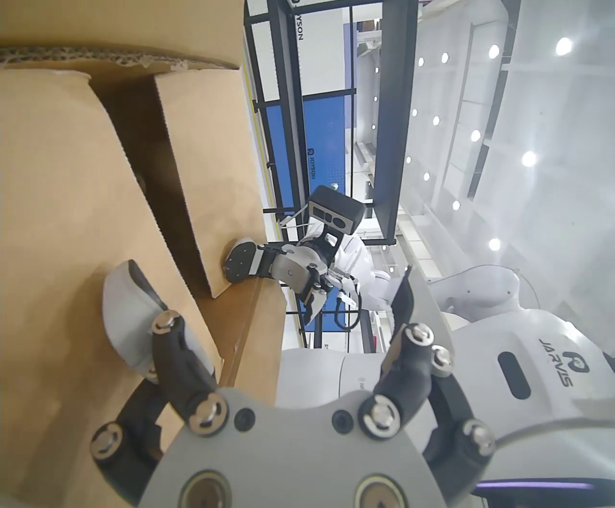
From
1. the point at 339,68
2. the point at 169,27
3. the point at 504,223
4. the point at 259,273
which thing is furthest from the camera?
the point at 504,223

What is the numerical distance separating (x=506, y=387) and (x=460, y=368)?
0.062 metres

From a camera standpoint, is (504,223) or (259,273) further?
(504,223)

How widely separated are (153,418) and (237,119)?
0.823 ft

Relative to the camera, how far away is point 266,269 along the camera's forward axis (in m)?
0.318

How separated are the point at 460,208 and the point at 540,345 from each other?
603.7 cm

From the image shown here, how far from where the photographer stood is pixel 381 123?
828mm

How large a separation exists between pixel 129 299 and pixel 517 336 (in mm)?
479

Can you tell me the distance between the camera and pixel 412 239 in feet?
17.936

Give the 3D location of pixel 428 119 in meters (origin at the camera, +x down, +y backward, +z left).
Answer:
(-3.324, -5.326, -3.230)

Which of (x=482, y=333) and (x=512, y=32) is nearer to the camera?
(x=482, y=333)

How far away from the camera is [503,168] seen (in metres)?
4.126

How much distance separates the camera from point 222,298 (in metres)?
0.290

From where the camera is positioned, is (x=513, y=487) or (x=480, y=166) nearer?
(x=513, y=487)

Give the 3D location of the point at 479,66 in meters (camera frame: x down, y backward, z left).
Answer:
(-3.662, -4.023, -3.550)

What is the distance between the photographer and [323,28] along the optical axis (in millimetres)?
2114

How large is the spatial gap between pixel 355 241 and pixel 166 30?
37.7cm

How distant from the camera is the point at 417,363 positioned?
0.221 feet

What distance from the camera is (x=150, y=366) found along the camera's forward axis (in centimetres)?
8.1

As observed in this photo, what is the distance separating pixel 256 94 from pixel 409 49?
8.110 ft

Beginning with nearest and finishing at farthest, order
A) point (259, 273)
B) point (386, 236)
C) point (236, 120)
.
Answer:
point (236, 120), point (259, 273), point (386, 236)

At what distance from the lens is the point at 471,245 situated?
458.3 centimetres

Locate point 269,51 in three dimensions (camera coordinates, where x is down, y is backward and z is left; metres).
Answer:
(-2.169, -2.322, 0.261)
